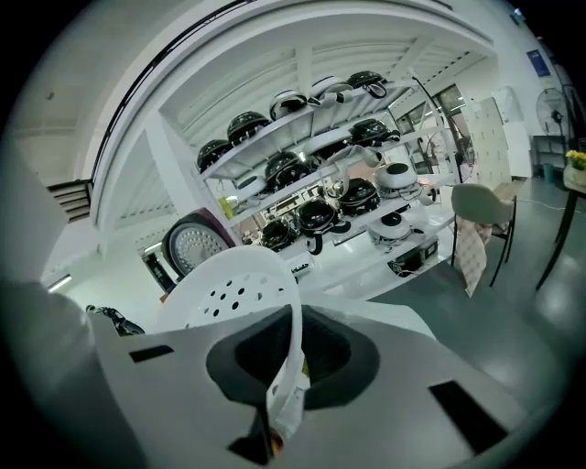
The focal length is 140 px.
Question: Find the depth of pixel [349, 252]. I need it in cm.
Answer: Roughly 140.7 centimetres from the viewpoint.

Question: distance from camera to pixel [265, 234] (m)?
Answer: About 1.237 metres from the camera.

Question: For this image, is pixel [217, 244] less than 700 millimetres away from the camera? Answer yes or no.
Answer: Yes.

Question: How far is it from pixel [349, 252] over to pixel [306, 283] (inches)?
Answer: They're about 21.9 inches apart.

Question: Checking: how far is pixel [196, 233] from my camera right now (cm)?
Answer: I'd estimate 34.8 centimetres.

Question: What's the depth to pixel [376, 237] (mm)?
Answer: It's roughly 1215 millimetres from the lens.

